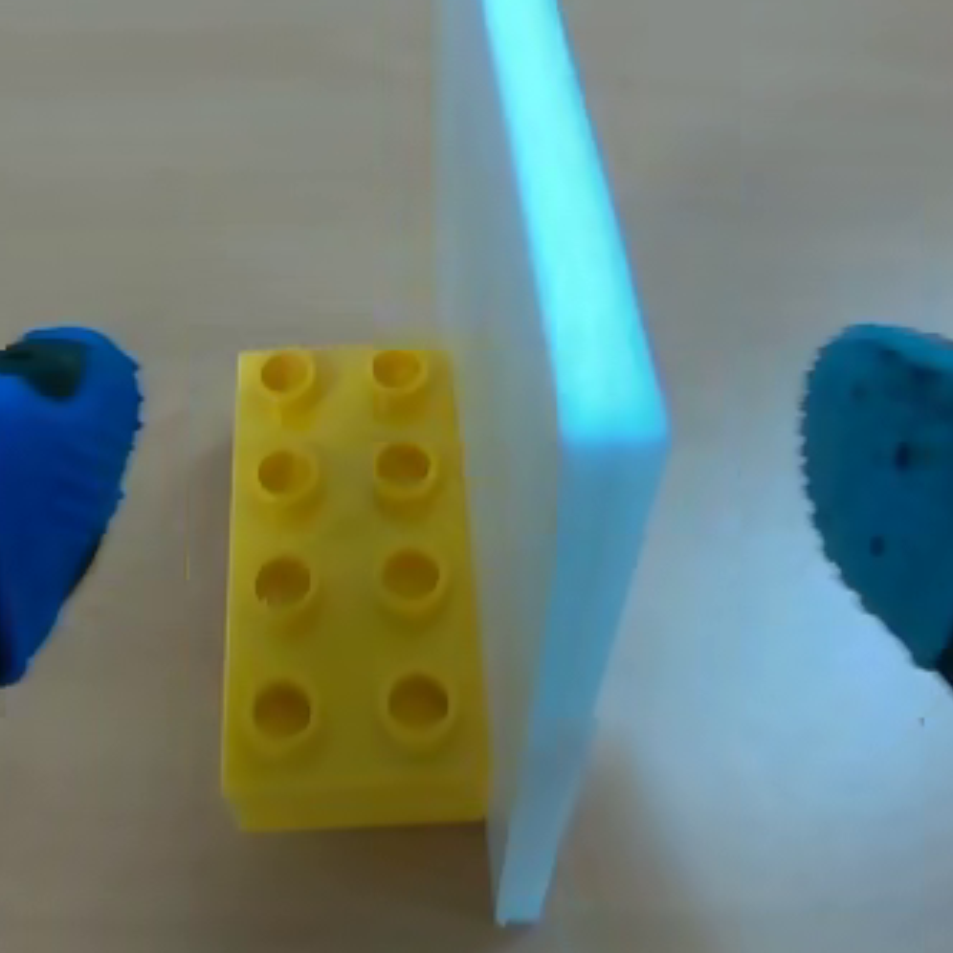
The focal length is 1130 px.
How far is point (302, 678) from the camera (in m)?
0.134
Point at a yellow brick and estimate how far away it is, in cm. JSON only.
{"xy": [351, 578], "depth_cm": 14.3}
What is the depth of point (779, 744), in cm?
15.3
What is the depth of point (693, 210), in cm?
21.3
